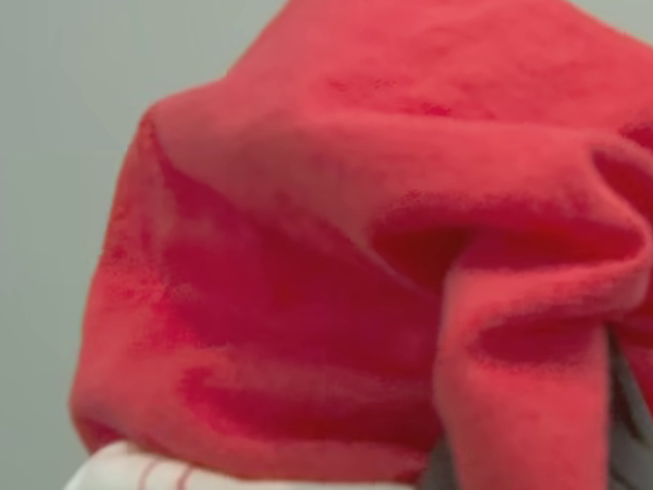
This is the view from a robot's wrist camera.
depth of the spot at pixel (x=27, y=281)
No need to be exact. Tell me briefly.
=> Depth: 0.60 m.
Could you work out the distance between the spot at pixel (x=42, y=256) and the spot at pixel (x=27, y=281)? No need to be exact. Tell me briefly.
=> Around 0.02 m, point to point.
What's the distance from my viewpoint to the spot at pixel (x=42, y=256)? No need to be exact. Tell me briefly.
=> 0.59 m, roughly.
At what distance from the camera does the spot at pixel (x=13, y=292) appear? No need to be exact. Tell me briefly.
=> Roughly 0.60 m.
